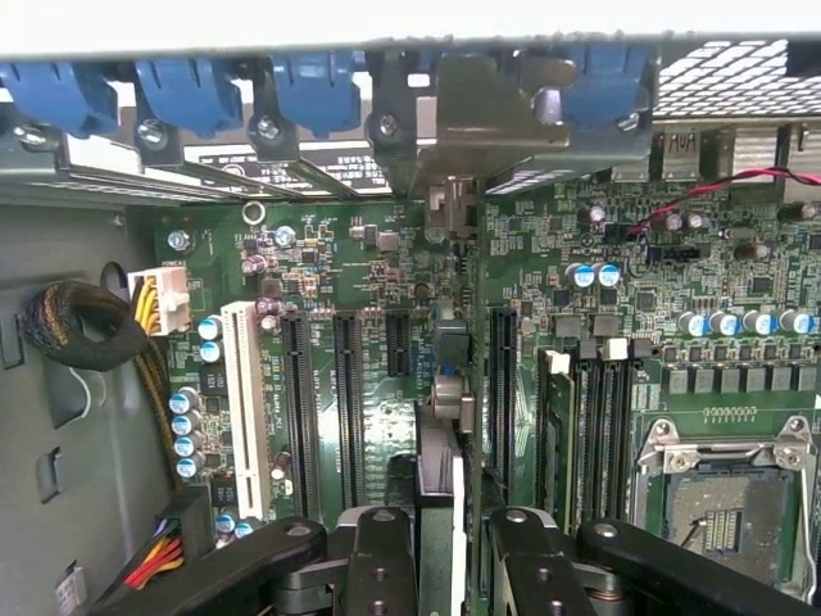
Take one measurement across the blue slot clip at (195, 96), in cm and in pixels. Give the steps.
Real size ≈ 1.3 cm
Edge pixels: (146, 100), (239, 94)
Apparent size = √((239 − 146)² + (100 − 94)²) = 93 px
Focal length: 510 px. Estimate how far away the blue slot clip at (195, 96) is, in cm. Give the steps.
Distance = focal length × real size ÷ apparent size = 510 × 1.3 ÷ 93 = 7.1 cm
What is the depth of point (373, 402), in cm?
20.6
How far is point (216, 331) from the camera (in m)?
0.20
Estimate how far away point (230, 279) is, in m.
0.20
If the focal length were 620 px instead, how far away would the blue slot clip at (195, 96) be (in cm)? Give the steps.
Distance = focal length × real size ÷ apparent size = 620 × 1.3 ÷ 93 = 8.7 cm
